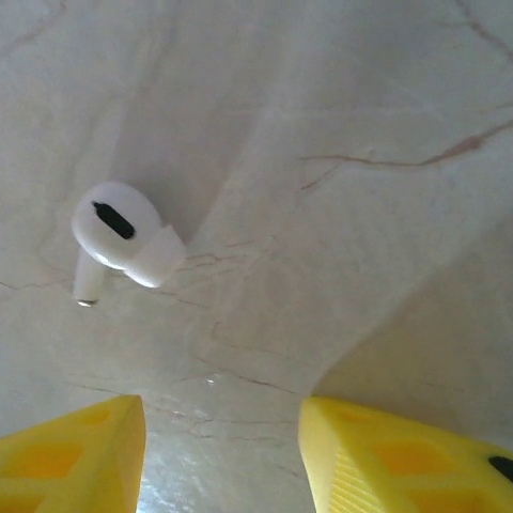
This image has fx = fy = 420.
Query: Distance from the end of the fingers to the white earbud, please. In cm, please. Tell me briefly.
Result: roughly 4.7 cm
